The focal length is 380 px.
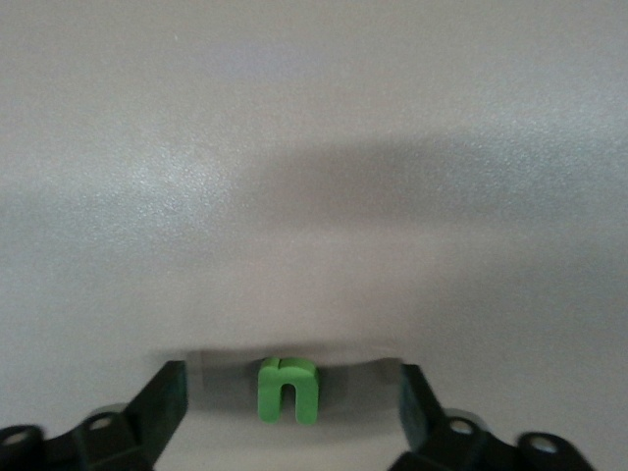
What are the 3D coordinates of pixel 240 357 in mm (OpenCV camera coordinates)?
(-31, 47, 152)

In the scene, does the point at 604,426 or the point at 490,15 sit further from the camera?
the point at 604,426

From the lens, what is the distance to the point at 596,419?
15.3 centimetres

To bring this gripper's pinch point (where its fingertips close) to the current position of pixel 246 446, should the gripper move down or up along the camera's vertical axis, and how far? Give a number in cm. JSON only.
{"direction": "down", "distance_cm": 2.4}

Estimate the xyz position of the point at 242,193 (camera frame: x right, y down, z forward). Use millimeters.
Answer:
(-28, -17, 143)

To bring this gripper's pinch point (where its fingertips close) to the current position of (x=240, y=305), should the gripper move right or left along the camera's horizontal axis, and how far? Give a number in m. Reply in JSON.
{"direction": "left", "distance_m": 0.020}

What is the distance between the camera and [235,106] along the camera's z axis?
0.139 meters

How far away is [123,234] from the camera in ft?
0.479

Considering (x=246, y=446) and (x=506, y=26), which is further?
(x=246, y=446)

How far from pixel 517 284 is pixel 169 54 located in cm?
15.6

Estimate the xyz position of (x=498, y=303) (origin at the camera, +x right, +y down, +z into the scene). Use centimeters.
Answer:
(7.1, 2.5, 14.7)

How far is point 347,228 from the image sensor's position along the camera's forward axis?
5.68 inches

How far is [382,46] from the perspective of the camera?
5.31 inches

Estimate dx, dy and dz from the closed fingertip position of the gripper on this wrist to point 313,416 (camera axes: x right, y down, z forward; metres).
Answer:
(0.009, 0.006, -0.017)

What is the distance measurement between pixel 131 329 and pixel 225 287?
0.042m

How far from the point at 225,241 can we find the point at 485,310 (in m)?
0.104

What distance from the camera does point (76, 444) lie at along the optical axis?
0.332 ft

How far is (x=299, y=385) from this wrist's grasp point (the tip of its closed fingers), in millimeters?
21

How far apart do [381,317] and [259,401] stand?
5.7 cm

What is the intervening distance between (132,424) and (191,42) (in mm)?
129

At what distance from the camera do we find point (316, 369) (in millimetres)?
150

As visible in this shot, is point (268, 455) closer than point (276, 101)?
No

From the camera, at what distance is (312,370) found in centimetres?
14.7

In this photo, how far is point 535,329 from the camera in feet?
0.487

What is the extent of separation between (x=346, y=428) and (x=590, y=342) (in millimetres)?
103
